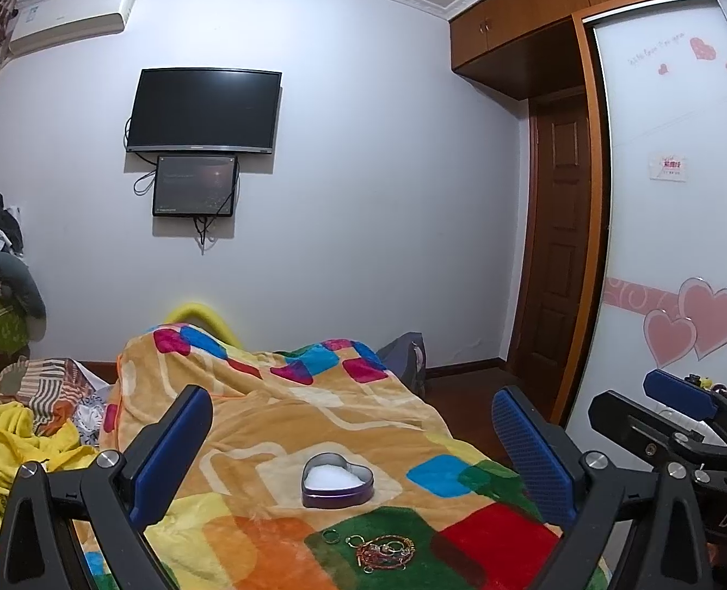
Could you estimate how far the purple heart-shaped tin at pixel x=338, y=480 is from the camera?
41.9 cm
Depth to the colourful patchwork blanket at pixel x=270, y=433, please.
50.9 cm
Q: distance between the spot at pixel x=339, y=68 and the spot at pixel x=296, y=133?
46.8 cm
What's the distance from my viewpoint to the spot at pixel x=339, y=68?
151.3 cm
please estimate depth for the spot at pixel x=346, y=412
62.9 cm
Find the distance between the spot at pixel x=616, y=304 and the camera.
99.9 cm
